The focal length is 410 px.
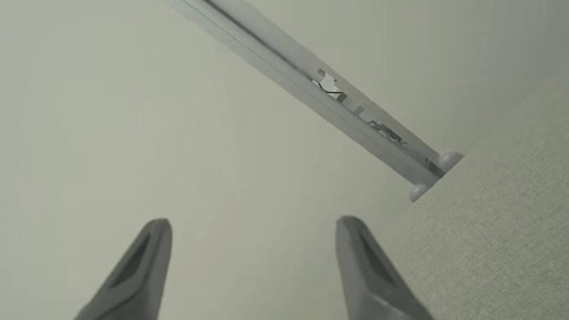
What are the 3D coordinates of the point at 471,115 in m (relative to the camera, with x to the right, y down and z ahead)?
(0.301, -0.071, 0.691)

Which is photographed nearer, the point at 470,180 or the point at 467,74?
the point at 470,180

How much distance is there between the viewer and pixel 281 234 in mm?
792

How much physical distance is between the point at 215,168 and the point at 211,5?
0.280 m

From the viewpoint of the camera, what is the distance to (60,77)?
2.345ft

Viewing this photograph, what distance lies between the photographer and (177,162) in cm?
75.7

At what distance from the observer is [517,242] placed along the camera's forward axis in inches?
10.59

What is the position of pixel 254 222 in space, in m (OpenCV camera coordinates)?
(-0.060, 0.123, 0.788)

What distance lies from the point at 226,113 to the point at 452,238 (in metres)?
0.474

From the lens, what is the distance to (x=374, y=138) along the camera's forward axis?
2.344 feet

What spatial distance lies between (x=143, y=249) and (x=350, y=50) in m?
0.628

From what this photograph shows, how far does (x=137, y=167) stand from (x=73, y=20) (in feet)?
0.912

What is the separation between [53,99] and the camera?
2.398ft

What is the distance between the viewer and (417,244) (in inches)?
14.65

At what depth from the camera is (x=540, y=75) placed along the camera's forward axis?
65.6 cm

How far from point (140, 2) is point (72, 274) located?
2.029 ft

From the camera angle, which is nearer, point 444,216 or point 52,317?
point 444,216

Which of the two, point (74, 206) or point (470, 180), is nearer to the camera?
point (470, 180)

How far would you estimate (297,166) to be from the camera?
0.739 meters

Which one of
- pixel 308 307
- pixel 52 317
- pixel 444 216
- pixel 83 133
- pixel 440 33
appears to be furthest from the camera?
pixel 52 317

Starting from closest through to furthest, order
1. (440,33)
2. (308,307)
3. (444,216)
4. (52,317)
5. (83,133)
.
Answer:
(444,216), (308,307), (440,33), (83,133), (52,317)

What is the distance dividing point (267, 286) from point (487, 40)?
0.591 metres

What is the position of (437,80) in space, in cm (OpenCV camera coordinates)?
(23.9, -12.4, 67.5)
